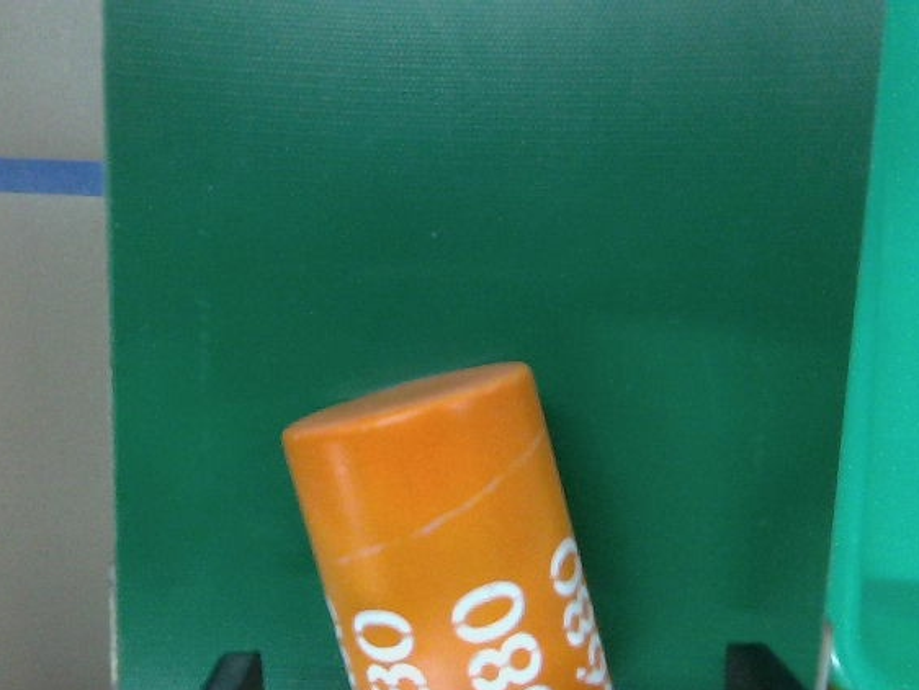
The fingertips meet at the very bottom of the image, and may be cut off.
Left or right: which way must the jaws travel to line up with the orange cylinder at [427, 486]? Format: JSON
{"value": "left"}
